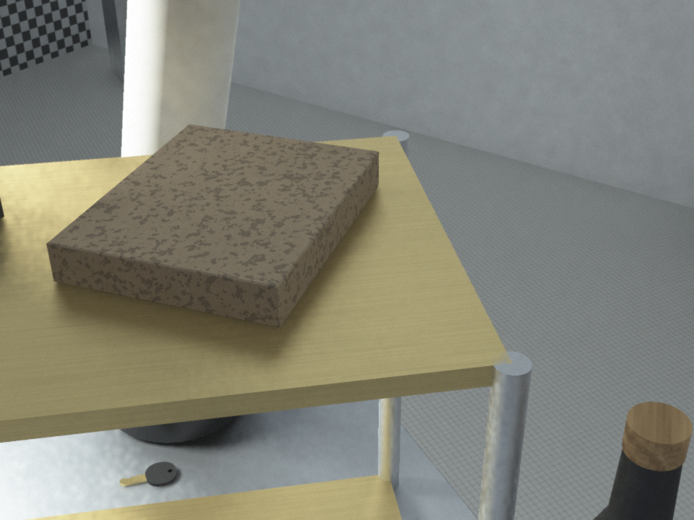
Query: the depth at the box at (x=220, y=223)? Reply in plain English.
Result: Close to 20.3 in.
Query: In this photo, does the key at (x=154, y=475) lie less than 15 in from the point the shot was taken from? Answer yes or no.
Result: no
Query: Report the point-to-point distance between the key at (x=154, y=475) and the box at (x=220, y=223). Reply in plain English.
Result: Roughly 15.9 in in a straight line.
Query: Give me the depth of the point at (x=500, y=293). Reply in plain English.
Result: 106.5 in, roughly.
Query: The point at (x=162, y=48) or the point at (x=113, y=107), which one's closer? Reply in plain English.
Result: That would be the point at (x=162, y=48).
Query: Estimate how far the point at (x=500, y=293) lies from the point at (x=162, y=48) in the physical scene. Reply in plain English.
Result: About 83.4 in.
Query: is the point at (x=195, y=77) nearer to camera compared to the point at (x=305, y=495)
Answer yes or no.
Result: yes
